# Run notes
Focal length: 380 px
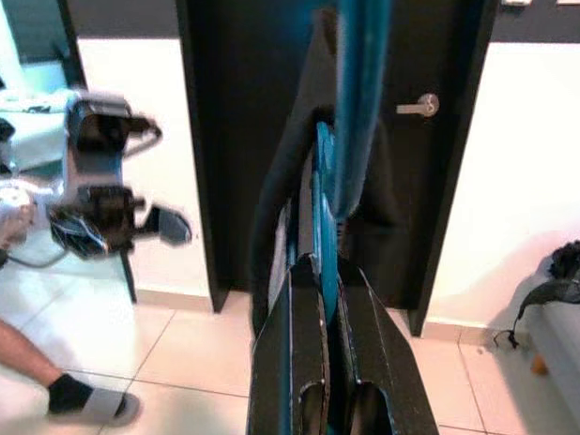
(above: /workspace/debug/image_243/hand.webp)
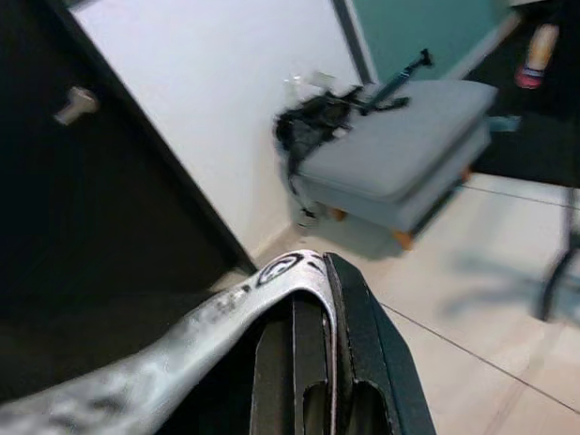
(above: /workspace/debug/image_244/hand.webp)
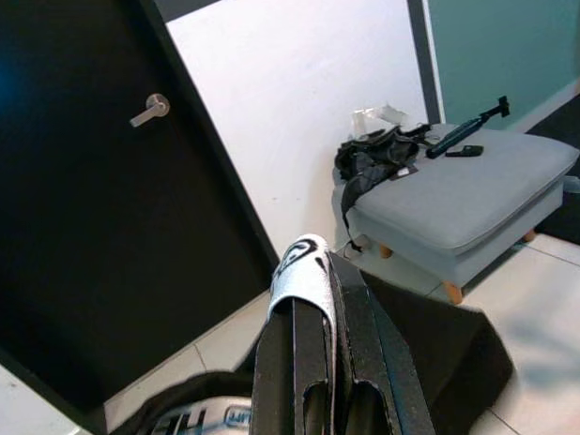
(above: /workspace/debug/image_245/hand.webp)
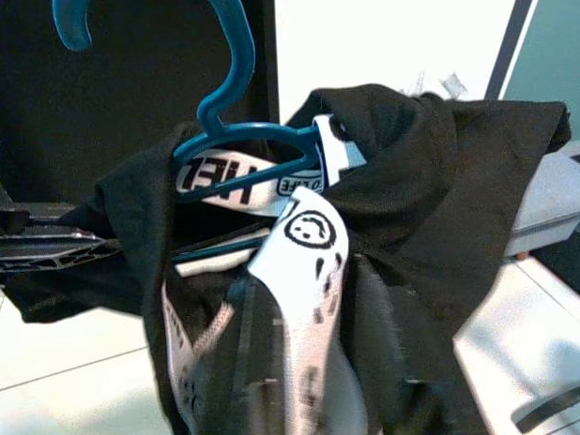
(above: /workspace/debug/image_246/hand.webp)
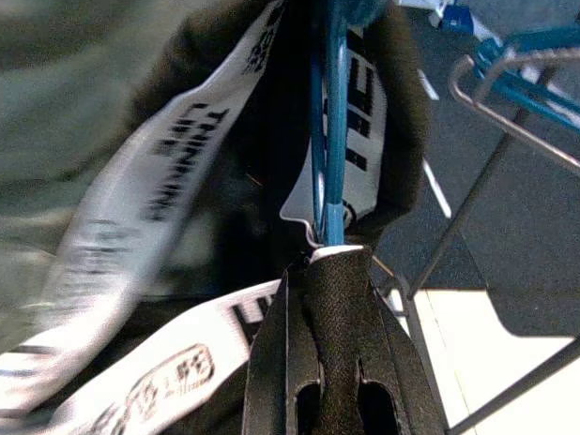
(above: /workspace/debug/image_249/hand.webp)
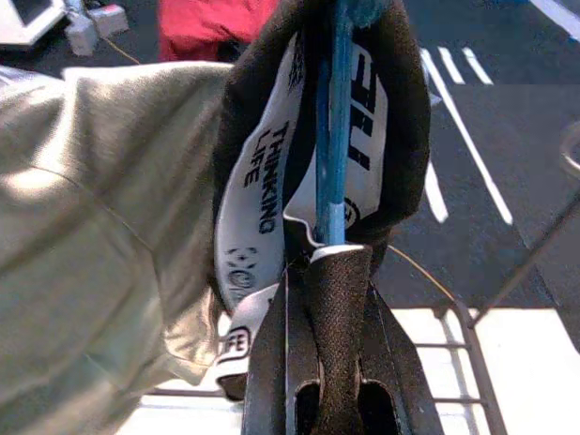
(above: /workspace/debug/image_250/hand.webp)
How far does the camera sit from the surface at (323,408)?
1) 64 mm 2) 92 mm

1

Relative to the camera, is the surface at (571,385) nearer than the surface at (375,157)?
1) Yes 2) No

2

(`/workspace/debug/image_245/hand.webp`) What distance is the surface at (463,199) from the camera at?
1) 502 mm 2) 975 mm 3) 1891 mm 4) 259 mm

2

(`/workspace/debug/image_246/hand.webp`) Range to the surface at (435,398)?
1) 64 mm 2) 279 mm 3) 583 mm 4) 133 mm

1

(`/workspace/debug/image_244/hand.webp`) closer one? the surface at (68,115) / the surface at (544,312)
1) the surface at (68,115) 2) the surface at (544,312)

2

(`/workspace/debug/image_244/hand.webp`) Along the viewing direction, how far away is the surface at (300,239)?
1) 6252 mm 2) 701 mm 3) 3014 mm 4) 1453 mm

4

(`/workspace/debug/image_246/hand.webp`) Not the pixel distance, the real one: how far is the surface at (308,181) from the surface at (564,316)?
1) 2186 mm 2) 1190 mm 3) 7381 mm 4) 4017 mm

2

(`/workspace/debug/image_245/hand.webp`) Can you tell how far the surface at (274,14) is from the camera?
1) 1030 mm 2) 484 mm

1

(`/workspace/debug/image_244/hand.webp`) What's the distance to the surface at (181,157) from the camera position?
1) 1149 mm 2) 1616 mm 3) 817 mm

1

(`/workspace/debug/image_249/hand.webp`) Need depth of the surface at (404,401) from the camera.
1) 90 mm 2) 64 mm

2

